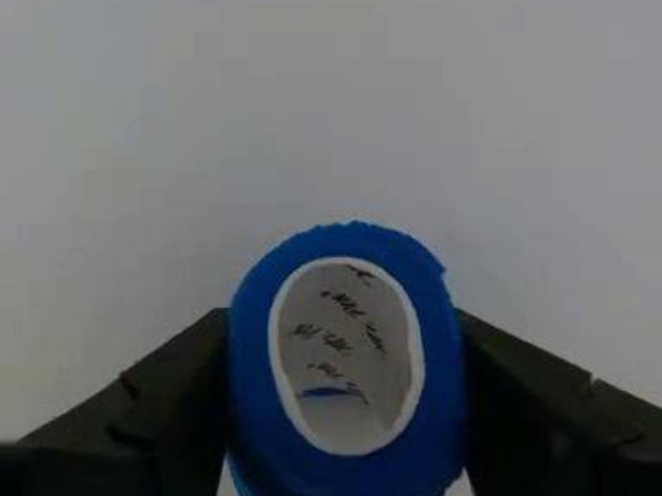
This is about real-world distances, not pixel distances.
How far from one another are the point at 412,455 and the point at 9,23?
13.1 centimetres

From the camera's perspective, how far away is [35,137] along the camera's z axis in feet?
0.43

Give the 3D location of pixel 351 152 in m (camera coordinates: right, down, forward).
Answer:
(0.005, -0.024, 0.142)

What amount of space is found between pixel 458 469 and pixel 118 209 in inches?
3.85

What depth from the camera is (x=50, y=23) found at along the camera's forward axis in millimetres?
129

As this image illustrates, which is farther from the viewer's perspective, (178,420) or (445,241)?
(445,241)

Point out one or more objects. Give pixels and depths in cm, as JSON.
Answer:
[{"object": "tape roll", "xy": [344, 374], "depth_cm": 12.1}]

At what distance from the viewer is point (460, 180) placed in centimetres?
14.5

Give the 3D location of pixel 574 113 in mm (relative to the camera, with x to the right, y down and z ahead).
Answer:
(62, -34, 147)

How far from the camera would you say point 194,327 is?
0.305 ft

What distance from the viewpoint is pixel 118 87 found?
132mm

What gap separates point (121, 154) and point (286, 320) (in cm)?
7.0

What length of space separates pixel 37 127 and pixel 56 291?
4.1 cm

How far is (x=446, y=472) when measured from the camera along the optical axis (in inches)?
3.11

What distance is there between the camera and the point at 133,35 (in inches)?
5.20

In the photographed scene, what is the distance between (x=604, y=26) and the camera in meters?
0.15

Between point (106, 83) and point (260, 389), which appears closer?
point (260, 389)
